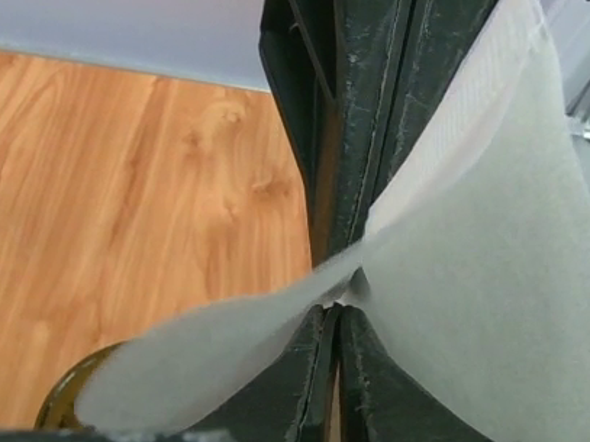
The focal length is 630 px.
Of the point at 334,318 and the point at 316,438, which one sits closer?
the point at 316,438

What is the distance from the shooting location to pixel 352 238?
5.07 inches

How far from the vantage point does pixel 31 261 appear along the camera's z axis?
0.574 m

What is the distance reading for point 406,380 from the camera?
9.7 cm

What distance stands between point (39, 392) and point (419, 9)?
0.472m

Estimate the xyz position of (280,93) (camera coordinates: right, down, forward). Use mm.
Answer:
(-3, -33, 166)

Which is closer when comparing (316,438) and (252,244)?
(316,438)

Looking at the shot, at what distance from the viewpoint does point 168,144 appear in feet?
2.282

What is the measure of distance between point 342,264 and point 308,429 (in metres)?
0.052

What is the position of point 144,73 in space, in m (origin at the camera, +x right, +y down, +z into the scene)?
(-0.177, -0.174, 0.763)

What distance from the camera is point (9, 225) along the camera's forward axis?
596mm

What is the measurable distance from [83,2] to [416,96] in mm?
746

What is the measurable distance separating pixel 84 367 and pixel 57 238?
0.286 m

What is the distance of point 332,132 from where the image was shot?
0.135 meters

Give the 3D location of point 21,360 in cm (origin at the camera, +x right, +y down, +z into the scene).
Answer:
(-21.9, 11.2, 51.3)

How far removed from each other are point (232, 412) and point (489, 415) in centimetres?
4.2

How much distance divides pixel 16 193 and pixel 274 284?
263mm

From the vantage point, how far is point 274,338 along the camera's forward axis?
0.120 m

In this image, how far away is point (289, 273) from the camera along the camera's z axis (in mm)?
608

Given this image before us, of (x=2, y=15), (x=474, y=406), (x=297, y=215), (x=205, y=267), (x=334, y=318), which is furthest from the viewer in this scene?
(x=2, y=15)

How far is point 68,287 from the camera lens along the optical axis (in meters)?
0.562

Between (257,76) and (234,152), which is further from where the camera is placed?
(257,76)

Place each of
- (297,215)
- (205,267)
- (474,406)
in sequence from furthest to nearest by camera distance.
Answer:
(297,215) → (205,267) → (474,406)
